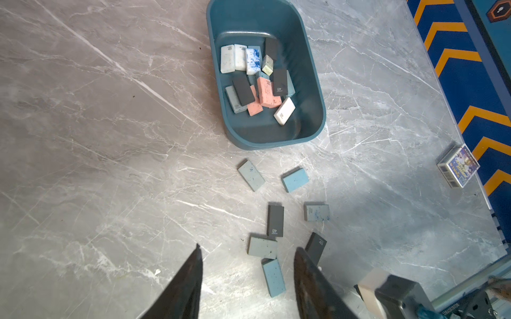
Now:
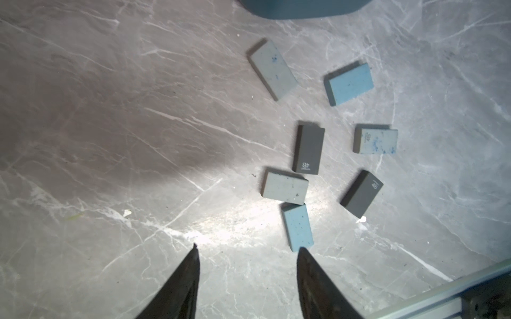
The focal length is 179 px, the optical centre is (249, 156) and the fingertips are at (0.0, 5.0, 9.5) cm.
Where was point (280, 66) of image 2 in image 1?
[254, 173]
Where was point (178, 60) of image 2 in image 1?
[198, 172]
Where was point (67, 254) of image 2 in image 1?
[111, 307]
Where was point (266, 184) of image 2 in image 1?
[250, 245]
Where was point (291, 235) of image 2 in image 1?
[269, 283]
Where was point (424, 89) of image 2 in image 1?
[341, 179]
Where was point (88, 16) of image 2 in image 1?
[152, 153]
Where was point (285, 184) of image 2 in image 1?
[262, 245]
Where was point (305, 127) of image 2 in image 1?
[272, 206]
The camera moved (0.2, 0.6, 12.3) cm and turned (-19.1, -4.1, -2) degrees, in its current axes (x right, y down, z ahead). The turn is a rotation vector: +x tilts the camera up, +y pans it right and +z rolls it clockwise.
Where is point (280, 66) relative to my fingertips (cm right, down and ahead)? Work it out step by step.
Match in image 1: (254, 173)
Lens distortion: small, but non-square pixels can throw off triangulation
Depth by eye ≈ 16.2 cm
Right of the camera ≈ 2.8 cm
Down from the camera ≈ -7.7 cm
Offset = (right, down, depth) - fingertips = (2.8, -7.7, 16.2) - (0.0, 5.0, 9.5) = (2.8, -12.7, 6.7) cm
Between the fingers? no
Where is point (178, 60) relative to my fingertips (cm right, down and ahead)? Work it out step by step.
Match in image 1: (198, 172)
Lens distortion: small, but non-square pixels can throw off triangulation
Depth by eye ≈ 15.7 cm
Right of the camera ≈ -6.2 cm
Down from the camera ≈ -7.9 cm
Offset = (right, down, depth) - fingertips = (-6.2, -7.9, 15.7) - (0.0, 5.0, 9.5) = (-6.2, -12.9, 6.2) cm
Between the fingers? no
